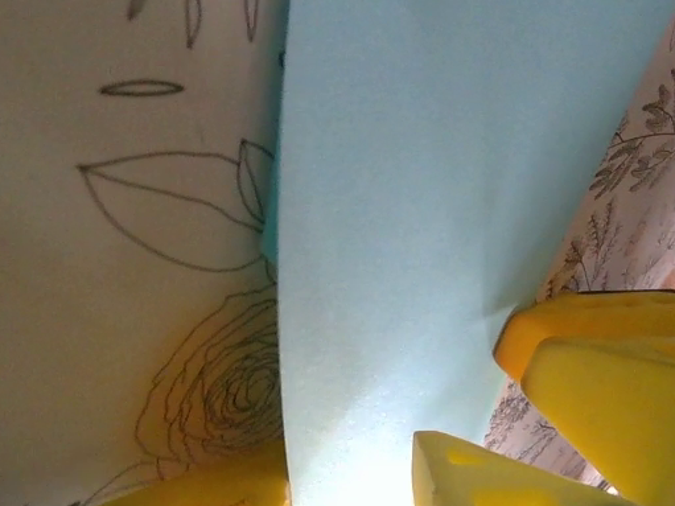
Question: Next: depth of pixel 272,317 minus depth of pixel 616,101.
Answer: Approx. -4 centimetres.

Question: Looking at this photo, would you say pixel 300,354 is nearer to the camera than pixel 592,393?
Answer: Yes.

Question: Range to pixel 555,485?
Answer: Approx. 7 centimetres.

